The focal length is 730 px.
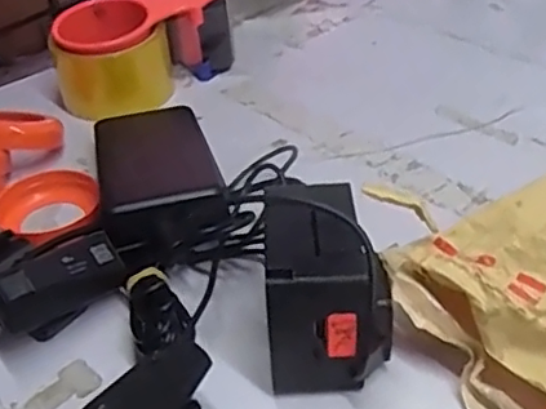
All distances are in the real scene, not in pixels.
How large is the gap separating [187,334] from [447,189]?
0.213 m

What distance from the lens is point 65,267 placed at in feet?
1.218

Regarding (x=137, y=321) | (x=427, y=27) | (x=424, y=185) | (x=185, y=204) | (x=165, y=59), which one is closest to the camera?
(x=137, y=321)

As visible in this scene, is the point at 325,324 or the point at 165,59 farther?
the point at 165,59

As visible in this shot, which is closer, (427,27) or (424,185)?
(424,185)

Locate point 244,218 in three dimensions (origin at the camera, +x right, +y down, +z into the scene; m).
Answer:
(-0.016, 0.008, 0.412)

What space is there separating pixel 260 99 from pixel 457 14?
22.6 cm

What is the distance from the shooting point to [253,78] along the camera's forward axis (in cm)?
62.3

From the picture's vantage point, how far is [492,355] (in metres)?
0.332

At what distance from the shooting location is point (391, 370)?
1.182 ft

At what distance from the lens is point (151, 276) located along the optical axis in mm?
390

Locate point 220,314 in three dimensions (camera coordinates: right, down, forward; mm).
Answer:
(-29, 59, 394)

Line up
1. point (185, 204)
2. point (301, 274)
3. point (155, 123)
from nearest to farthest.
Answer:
point (301, 274), point (185, 204), point (155, 123)

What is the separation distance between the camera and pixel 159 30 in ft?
1.868

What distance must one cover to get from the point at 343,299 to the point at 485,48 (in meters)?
0.394

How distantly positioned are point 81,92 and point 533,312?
40.8 centimetres

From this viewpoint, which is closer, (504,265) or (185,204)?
(504,265)

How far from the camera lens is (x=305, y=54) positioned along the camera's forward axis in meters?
0.655

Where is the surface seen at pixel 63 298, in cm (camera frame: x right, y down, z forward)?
(-10.8, 4.9, 37.6)

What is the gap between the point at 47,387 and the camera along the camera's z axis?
364 millimetres

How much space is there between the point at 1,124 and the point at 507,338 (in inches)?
14.12

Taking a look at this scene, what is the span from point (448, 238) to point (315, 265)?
3.10 inches

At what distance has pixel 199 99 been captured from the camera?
606 millimetres
